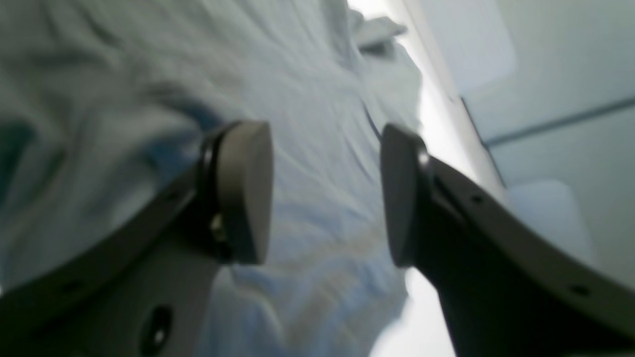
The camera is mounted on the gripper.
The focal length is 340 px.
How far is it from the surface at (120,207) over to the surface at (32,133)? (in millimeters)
47
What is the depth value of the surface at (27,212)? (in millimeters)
137
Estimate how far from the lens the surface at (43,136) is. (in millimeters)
146
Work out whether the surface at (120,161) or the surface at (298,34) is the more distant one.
surface at (298,34)
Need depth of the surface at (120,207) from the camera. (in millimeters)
160
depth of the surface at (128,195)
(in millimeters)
164
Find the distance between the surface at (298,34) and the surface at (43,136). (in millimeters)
205
